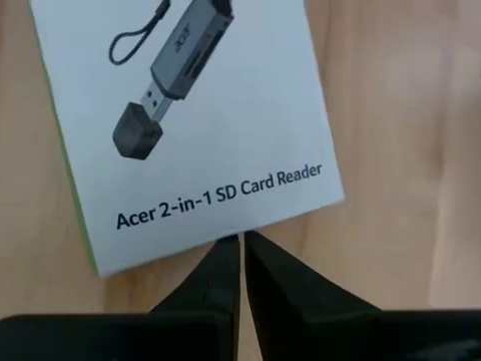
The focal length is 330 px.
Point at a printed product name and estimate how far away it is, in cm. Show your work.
Position in the image: (227, 193)
Edges: (117, 222), (320, 168)
Span in pixels = √((320 - 117)² + (222 - 168)²) = 210 px
True span ≈ 6.7 cm
Distance from the camera = focal length · true span / span in pixels = 330 · 6.7 / 210 = 10.5 cm
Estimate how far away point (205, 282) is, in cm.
7.0
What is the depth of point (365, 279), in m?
0.135
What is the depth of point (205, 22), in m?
0.099
